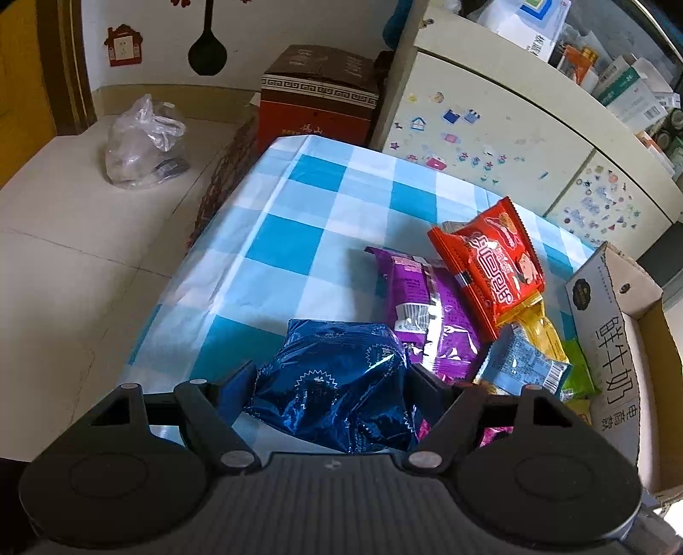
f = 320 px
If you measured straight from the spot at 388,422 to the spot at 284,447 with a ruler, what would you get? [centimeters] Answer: ~8.3 centimeters
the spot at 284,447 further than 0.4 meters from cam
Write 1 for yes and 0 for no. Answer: 0
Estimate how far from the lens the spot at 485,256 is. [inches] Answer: Looks like 8.6 inches.
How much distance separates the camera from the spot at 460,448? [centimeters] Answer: Around 6.4 centimeters.
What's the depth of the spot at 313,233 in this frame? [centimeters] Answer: That's 27.4 centimeters.
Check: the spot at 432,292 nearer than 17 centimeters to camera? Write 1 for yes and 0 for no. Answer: 0
